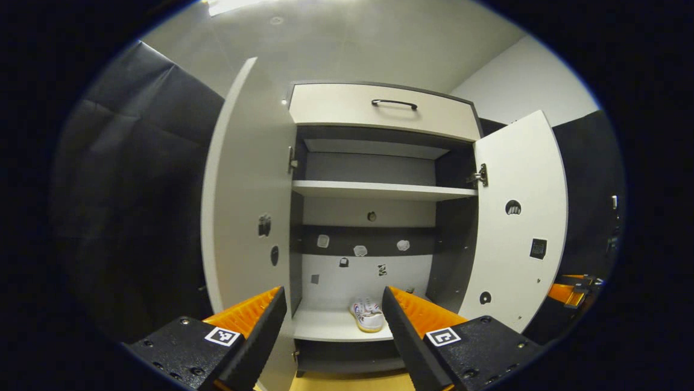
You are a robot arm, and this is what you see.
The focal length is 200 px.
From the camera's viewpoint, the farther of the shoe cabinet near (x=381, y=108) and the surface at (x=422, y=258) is the surface at (x=422, y=258).
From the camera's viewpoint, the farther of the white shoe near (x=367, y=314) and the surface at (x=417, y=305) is the white shoe near (x=367, y=314).
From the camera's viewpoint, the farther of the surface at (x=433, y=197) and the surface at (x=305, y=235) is the surface at (x=305, y=235).
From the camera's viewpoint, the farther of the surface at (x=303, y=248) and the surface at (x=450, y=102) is the surface at (x=303, y=248).
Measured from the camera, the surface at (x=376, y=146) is 57.4 cm away.
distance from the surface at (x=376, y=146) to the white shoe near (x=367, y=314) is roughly 56.8 cm
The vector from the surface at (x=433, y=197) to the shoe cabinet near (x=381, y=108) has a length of 31.1 cm.
